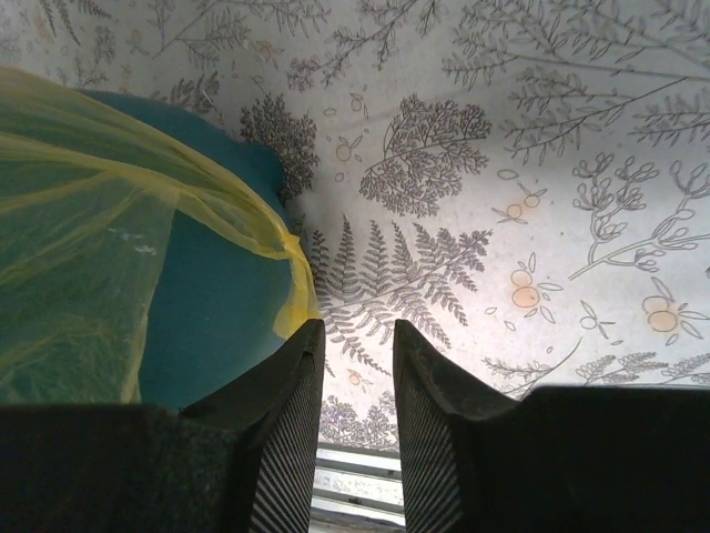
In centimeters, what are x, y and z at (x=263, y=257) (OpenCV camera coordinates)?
(-4.2, -0.7, 19.3)

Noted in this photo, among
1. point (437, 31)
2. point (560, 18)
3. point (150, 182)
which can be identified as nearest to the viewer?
point (150, 182)

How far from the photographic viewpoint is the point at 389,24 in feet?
0.663

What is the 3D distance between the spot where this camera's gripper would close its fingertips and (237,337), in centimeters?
5.7

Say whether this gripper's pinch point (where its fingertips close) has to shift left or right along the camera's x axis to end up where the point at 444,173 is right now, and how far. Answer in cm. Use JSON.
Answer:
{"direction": "right", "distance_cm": 4.3}

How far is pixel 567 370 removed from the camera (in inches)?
8.40

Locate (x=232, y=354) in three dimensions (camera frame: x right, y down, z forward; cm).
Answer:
(-5.1, 3.3, 17.6)

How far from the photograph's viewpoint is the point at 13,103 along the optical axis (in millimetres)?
131

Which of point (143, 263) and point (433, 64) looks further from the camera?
point (433, 64)

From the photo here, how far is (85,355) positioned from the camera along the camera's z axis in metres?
0.119

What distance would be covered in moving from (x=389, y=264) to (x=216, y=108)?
0.477 feet

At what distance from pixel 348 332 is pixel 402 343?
160 millimetres

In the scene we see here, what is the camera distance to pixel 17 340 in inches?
4.21

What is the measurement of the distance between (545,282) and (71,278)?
7.47 inches

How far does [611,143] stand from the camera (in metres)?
0.173

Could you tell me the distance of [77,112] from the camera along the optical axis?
0.470 feet

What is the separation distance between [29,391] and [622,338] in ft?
0.730

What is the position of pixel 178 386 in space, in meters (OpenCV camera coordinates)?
(-0.064, 0.041, 0.154)

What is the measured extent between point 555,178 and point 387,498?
0.239 metres

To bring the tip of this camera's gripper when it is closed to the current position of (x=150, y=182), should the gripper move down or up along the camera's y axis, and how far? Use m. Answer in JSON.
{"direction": "up", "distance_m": 0.048}

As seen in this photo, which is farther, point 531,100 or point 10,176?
point 531,100

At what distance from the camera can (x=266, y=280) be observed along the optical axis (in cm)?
19.5

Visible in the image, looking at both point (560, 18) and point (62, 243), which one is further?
point (560, 18)

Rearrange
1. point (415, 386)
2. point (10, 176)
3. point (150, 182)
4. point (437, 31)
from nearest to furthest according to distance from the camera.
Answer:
point (415, 386) < point (10, 176) < point (150, 182) < point (437, 31)

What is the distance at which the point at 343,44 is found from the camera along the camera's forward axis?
0.216 metres

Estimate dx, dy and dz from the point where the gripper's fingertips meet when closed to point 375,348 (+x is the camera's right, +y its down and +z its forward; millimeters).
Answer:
(12, 28, 118)

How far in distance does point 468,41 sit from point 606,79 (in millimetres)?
59
